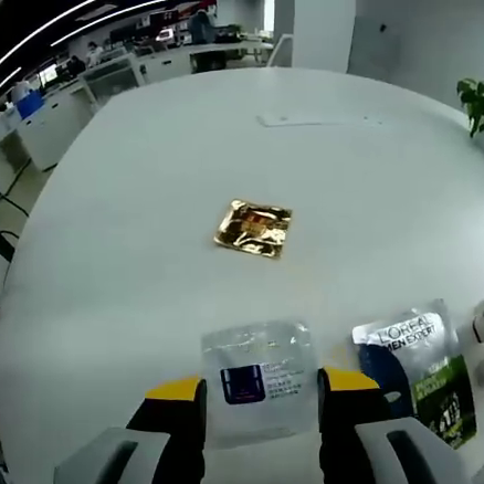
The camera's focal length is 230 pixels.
Q1. How far off is the green-and-black sachet from whoever took this picture?
[A] 22 centimeters
[B] 33 centimeters
[C] 10 centimeters
[D] 15 centimeters
A1. D

Q2. Tell me how wide the gold packet is.
[A] 3 centimeters
[B] 2 centimeters
[C] 1 centimeter
[D] 7 centimeters
A2. D

Q3. Of the two, the flat white panel and the gold packet, which one is farther back?
[A] the gold packet
[B] the flat white panel
A3. B

Q4. How far from the camera would you say the white table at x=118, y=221 is?
[A] 24 centimeters
[B] 6 centimeters
[C] 12 centimeters
[D] 48 centimeters
A4. A

